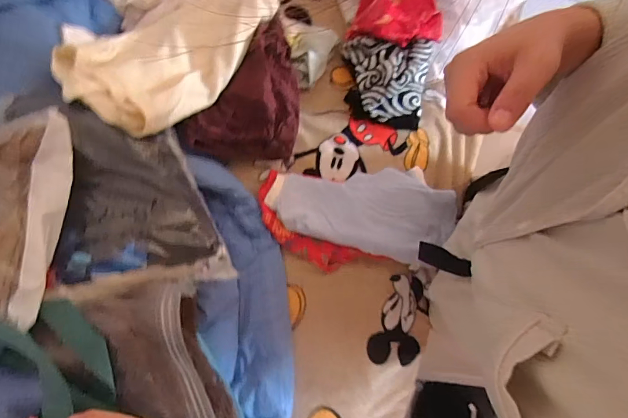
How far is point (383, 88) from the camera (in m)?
0.703
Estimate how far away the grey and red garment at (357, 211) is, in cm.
69.2
